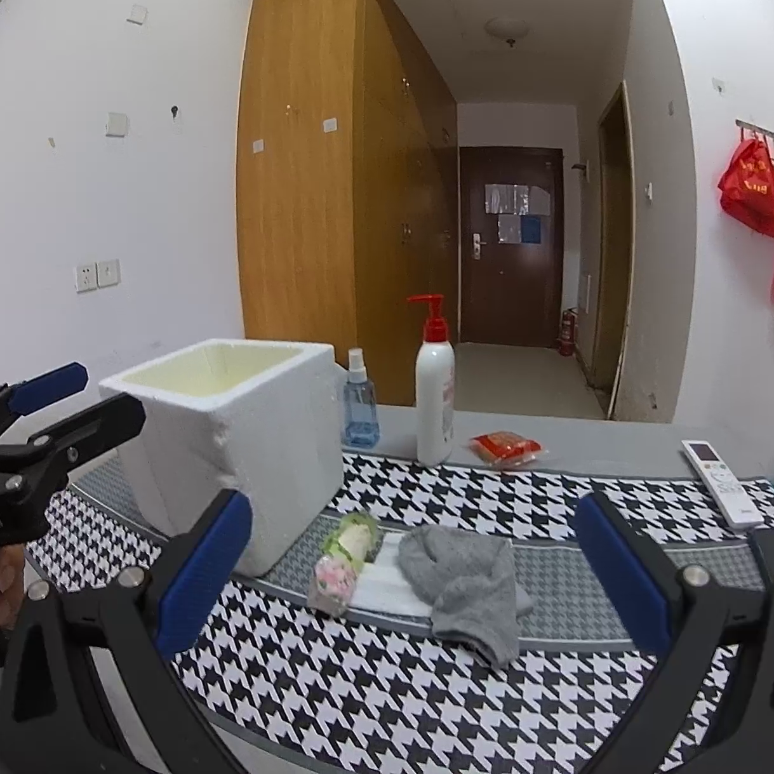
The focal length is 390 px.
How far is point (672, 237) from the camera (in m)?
1.198
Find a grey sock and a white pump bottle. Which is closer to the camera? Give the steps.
Grey sock: pixel (466, 578), depth ≈ 25.2 cm
White pump bottle: pixel (434, 387), depth ≈ 42.9 cm
Depths: 25.2 < 42.9
Answer: grey sock
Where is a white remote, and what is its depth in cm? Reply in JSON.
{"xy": [723, 482], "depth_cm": 33.6}
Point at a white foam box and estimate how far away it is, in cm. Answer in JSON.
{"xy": [234, 438], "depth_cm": 24.8}
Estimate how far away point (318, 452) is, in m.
0.362
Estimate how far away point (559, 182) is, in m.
3.254
